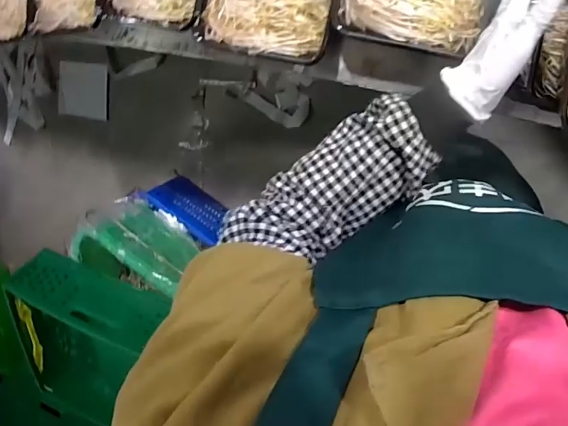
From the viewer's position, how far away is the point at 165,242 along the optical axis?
1231mm

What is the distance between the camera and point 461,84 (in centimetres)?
32.0

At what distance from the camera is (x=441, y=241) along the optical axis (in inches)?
11.25

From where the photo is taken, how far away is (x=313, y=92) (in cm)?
138.7

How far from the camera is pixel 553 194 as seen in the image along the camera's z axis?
1.182 metres

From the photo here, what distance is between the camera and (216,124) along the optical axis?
5.031 feet

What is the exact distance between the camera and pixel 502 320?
0.783ft

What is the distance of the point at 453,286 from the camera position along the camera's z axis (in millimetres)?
237

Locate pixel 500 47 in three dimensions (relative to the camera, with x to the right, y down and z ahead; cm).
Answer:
(16.0, -12.7, 29.5)

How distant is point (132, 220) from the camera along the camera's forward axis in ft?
4.098

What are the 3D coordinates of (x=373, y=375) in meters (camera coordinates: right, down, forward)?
(0.032, 0.067, 0.174)
